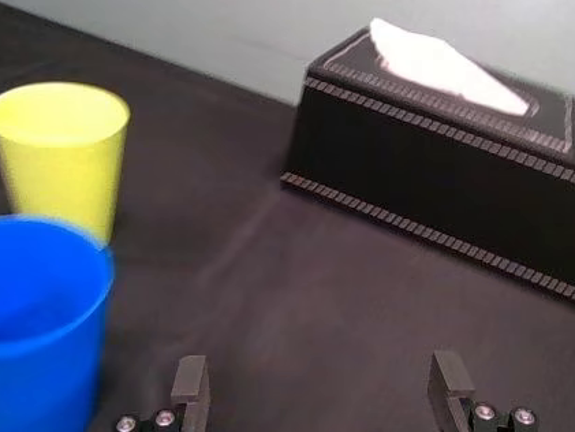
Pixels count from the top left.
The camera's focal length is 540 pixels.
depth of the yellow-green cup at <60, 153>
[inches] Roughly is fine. Roughly 10 in.
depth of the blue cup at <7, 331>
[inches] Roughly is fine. Roughly 9 in.
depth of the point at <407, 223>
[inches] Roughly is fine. Roughly 15 in.
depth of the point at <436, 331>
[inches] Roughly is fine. Roughly 12 in.
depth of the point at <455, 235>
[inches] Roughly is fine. Roughly 14 in.
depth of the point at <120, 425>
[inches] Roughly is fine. Roughly 6 in.
